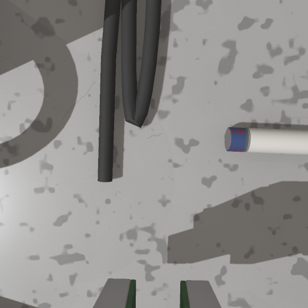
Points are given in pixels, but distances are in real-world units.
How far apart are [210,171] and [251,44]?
59mm

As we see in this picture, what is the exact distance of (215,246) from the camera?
0.129 metres

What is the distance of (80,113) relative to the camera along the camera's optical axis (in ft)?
0.406

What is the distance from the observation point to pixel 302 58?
0.121 metres

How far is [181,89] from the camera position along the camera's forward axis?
12.3 cm

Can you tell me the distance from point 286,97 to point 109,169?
0.277 ft

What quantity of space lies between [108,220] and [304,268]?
0.095m

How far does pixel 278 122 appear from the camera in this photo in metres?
0.124

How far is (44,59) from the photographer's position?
12.2 cm

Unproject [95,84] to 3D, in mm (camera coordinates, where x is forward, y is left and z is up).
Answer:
(123, 26, 31)

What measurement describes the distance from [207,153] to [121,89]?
4.8 centimetres

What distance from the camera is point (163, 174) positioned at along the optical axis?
4.96 inches

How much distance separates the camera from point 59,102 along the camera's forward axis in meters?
0.123

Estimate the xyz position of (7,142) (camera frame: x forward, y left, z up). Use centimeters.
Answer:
(12.5, 6.6, 0.5)

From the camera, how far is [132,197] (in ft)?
0.416

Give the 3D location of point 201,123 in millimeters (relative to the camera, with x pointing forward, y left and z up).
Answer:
(124, -21, 14)
